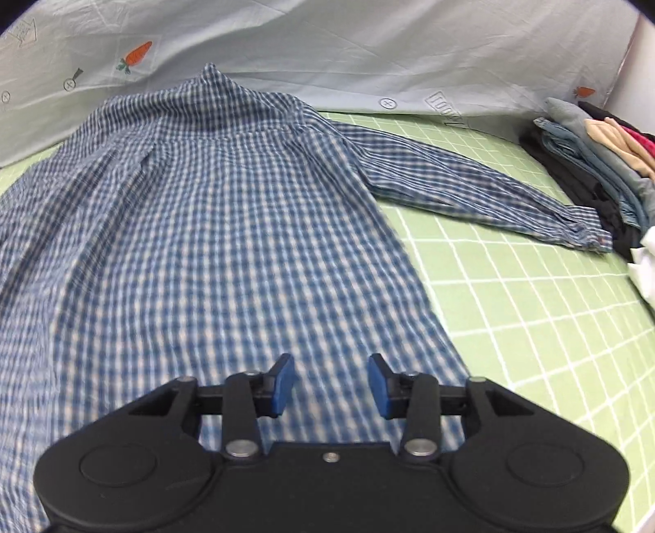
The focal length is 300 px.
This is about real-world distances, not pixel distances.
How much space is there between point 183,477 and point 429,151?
36.7 centimetres

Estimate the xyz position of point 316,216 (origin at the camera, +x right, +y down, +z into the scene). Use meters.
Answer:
(-0.014, -0.052, 0.236)

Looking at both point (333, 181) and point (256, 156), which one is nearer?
point (333, 181)

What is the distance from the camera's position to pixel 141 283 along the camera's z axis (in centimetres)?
17.1

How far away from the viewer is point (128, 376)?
134mm

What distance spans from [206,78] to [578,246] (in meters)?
0.503

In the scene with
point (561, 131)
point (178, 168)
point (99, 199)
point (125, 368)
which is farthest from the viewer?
point (561, 131)

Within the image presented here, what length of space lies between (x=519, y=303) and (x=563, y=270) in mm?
96

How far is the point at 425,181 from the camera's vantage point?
287mm

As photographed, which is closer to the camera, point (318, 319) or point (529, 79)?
point (318, 319)

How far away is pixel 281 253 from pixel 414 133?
0.310 metres

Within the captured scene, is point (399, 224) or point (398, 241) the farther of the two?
point (399, 224)

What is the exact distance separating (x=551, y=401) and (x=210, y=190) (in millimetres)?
313

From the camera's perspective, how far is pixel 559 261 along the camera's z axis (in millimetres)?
248

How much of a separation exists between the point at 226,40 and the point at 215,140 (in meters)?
0.232

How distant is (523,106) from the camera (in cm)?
41.5

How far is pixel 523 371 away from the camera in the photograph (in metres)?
0.170

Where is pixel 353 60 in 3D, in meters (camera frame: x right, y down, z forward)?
(0.033, -0.369, 0.407)

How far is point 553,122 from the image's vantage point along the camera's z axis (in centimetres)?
37.1

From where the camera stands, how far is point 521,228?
261 millimetres

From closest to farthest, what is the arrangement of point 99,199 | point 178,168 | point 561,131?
point 99,199 → point 178,168 → point 561,131

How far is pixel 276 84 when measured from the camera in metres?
0.429

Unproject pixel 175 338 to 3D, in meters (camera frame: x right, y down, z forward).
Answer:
(-0.089, 0.032, 0.152)
